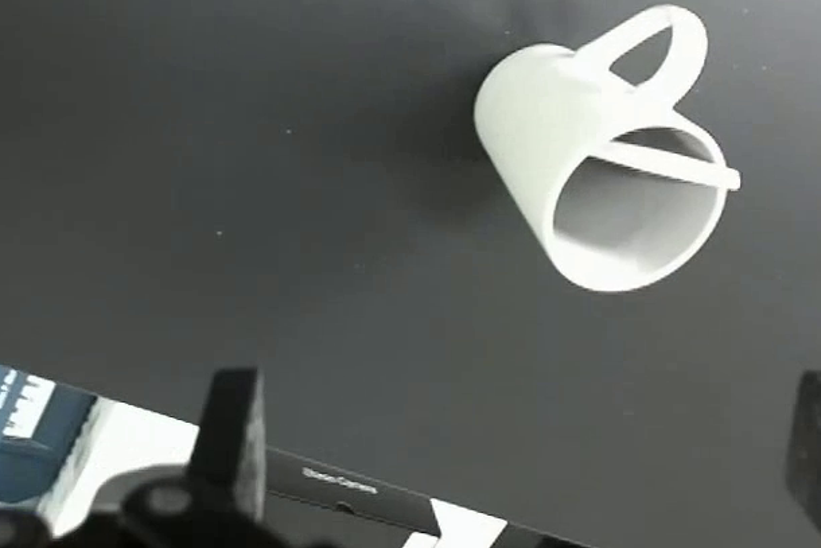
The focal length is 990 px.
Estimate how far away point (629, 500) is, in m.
0.732
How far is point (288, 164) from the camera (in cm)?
53.1
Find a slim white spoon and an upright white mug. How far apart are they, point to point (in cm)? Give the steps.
Slim white spoon: pixel (665, 166), depth ≈ 44.8 cm
Upright white mug: pixel (540, 125), depth ≈ 45.5 cm
Offset in the image plane ≈ 5.9 cm
Depth offset = 45.5 − 44.8 = 0.7 cm
Distance = √(offset in the image plane² + depth offset²) = √(5.9² + 0.7²) = 5.9 cm
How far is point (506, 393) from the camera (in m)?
0.651
